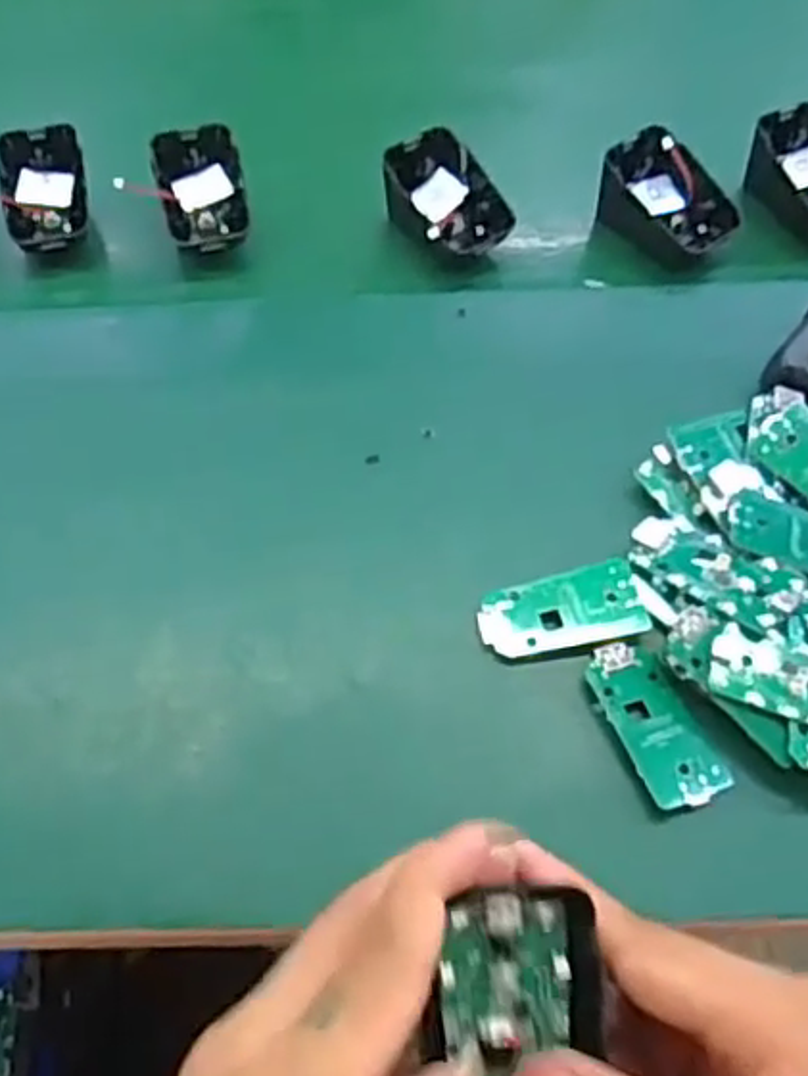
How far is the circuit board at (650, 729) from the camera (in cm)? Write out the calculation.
Edges: (606, 646), (704, 807)
True size ≈ 7.0 cm
Size in pixels = √((704 − 606)² + (807 − 646)²) = 188 px
Focal length ≈ 1070 px
Distance = focal length × true size ÷ size in pixels = 1070 × 7.0 ÷ 188 = 39.8 cm
